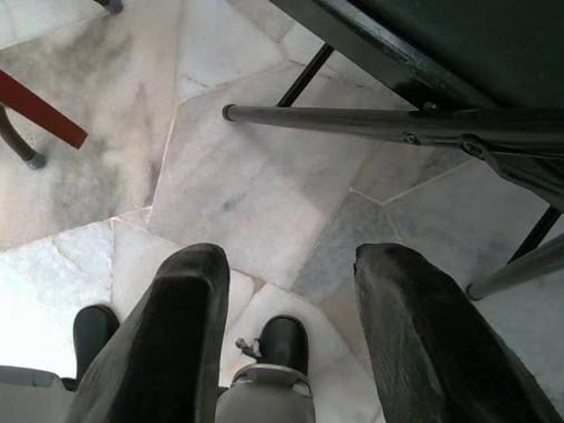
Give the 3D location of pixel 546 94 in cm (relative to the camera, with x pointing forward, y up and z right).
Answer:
(23.5, 6.0, 13.7)

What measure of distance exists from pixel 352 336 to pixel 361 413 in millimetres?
108

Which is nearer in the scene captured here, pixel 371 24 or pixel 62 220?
pixel 371 24

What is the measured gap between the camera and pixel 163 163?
67.9 cm

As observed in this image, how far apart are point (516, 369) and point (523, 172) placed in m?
0.221

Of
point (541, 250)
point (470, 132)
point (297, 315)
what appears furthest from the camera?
point (297, 315)

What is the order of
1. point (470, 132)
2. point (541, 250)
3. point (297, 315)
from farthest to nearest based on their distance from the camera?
point (297, 315), point (541, 250), point (470, 132)

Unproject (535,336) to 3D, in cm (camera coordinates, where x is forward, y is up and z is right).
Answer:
(62.0, -17.5, 35.4)

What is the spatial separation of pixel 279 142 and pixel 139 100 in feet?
0.753

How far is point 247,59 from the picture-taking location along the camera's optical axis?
2.265ft

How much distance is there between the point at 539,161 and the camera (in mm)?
237

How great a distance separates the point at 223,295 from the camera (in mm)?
89

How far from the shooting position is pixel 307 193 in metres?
0.662

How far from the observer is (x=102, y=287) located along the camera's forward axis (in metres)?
0.659

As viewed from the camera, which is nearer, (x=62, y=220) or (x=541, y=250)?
(x=541, y=250)

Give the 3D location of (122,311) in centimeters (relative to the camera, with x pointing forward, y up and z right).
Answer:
(65.3, -14.9, -23.7)

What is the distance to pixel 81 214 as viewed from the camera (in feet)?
2.213

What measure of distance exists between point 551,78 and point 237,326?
1.697ft

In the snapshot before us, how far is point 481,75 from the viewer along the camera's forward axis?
9.42 inches

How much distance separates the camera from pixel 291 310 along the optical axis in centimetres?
64.4

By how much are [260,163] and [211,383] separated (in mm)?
612

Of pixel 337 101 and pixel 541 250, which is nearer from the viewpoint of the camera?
pixel 541 250

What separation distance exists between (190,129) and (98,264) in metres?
0.247
